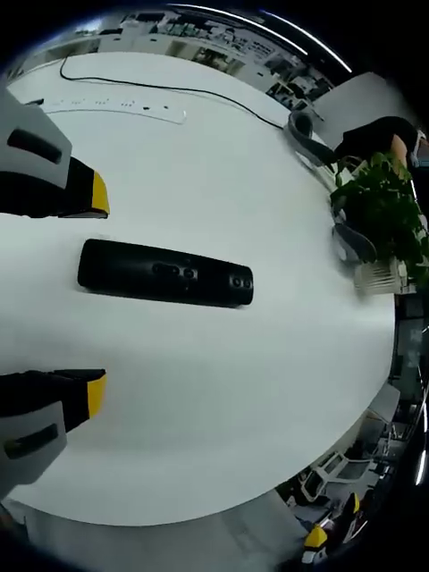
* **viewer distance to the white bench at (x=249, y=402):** 18.0 centimetres
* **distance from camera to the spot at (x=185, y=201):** 17.4 centimetres
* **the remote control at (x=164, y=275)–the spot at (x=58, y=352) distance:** 11.0 centimetres
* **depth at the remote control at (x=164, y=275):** 14.6 centimetres
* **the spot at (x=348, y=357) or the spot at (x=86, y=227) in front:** the spot at (x=86, y=227)
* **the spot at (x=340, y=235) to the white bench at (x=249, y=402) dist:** 33.4 centimetres
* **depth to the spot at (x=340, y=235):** 27.9 centimetres
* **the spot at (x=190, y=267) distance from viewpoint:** 15.6 centimetres
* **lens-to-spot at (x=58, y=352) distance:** 11.5 centimetres
